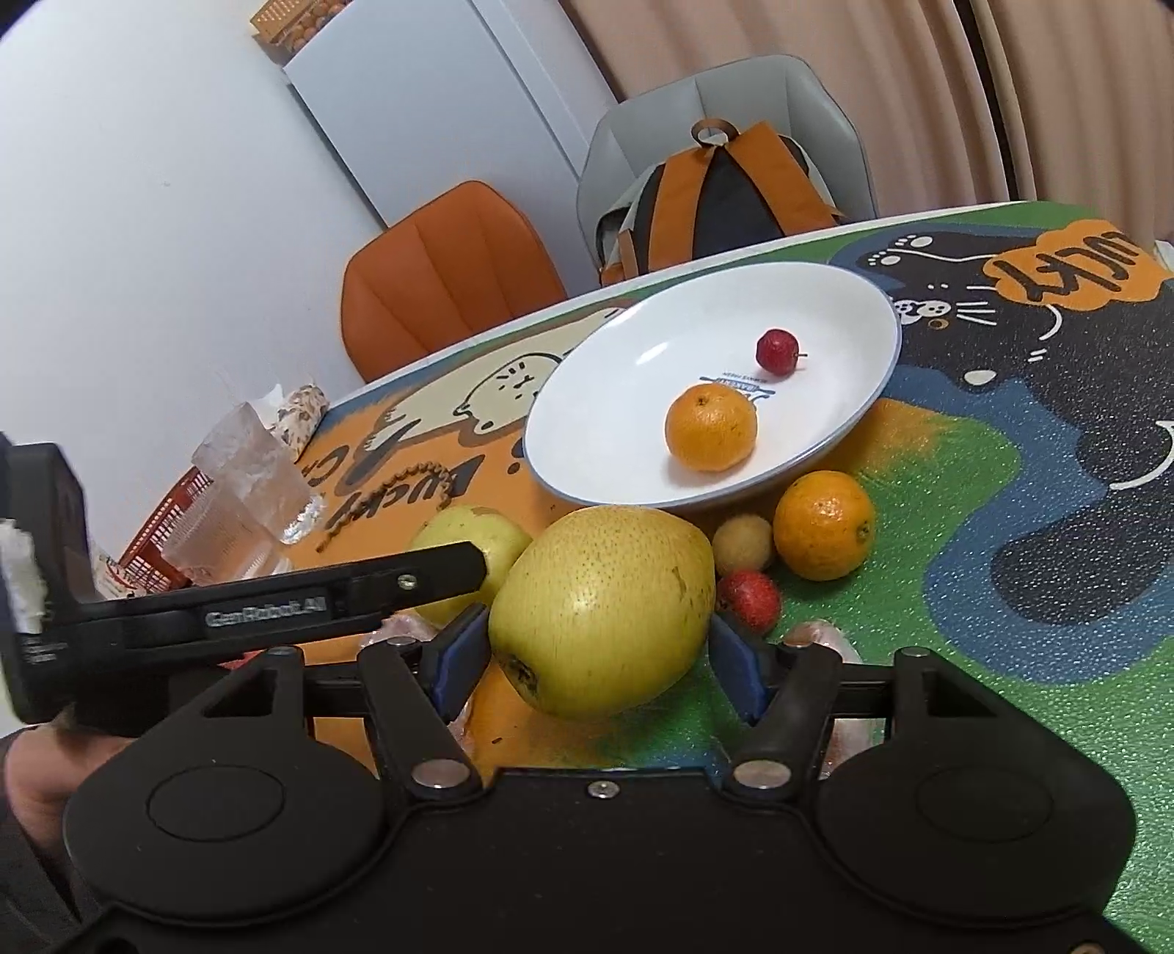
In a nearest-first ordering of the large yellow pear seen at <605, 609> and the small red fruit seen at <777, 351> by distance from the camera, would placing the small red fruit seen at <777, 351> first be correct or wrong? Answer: wrong
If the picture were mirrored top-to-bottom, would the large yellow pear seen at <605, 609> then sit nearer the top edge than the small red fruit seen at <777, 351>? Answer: yes
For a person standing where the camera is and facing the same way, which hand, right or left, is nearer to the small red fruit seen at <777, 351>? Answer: right
